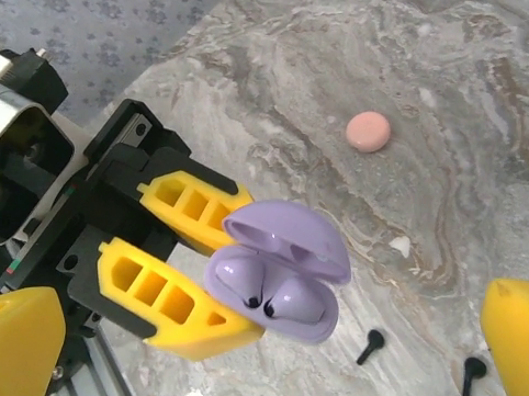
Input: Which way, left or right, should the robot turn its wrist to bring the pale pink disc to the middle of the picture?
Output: Right.
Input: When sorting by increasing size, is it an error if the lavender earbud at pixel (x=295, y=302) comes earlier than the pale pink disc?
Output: No.
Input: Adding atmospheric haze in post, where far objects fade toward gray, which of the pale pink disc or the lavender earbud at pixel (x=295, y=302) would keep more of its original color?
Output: The lavender earbud.
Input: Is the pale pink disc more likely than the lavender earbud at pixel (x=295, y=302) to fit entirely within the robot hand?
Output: No.
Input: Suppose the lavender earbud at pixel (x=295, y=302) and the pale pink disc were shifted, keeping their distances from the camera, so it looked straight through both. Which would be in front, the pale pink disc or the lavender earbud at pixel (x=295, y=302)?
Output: The lavender earbud.
